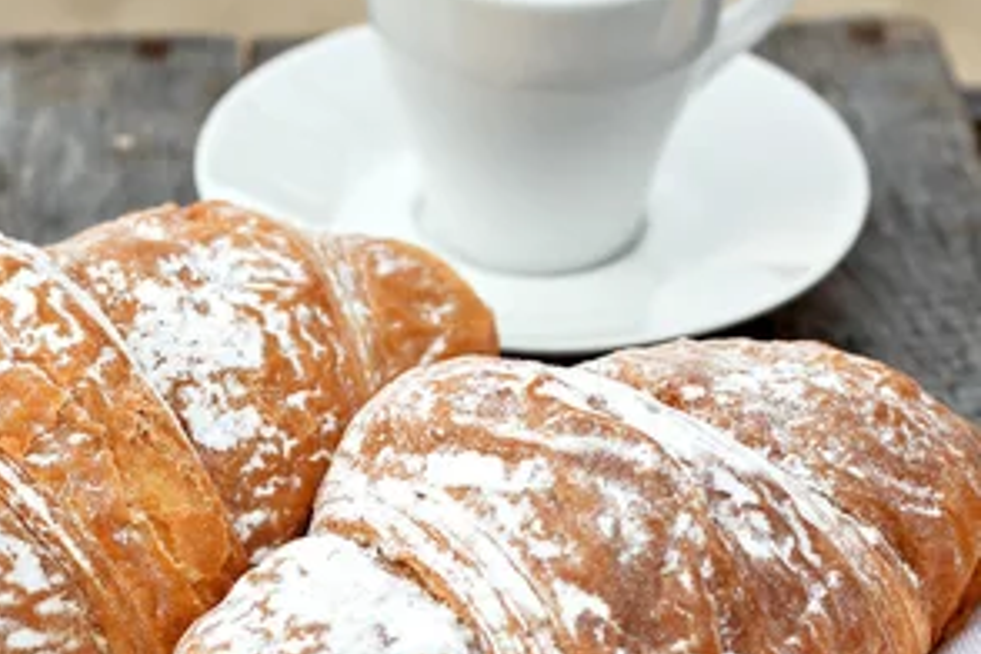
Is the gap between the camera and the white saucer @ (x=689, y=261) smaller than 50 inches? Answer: yes
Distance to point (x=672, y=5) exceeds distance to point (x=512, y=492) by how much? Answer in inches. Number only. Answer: 4.4
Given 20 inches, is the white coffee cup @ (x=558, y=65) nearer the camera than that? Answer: no
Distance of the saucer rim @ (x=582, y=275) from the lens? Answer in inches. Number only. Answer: 30.6
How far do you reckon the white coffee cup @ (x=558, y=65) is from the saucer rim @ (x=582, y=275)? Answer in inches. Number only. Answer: 1.9
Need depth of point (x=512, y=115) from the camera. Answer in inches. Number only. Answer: 29.7
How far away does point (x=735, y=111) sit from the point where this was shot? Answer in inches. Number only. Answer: 32.2
